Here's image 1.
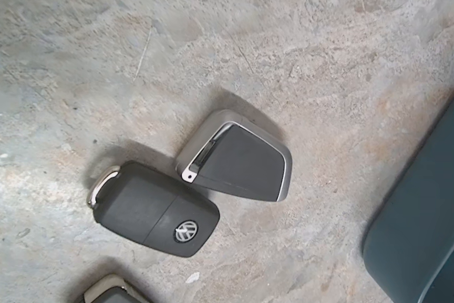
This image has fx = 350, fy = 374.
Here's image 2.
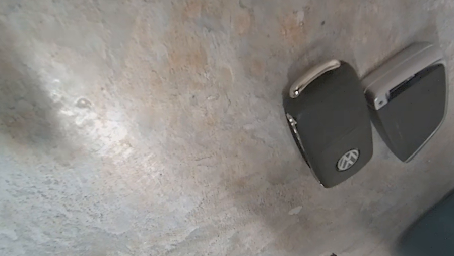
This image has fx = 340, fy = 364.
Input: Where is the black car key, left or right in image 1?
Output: left
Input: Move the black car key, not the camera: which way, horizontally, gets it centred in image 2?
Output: left
